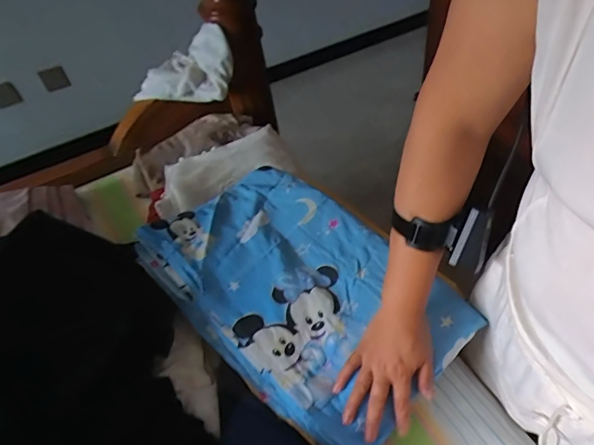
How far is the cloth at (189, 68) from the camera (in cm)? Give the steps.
Edge pixels: (146, 74), (232, 74)
Physical span: about 18.6 cm
Span in the image = 232 - 146 = 86 px
Focal length: about 440 px
Distance = focal length * physical span / span in the image = 440 * 18.6 / 86 = 95.2 cm
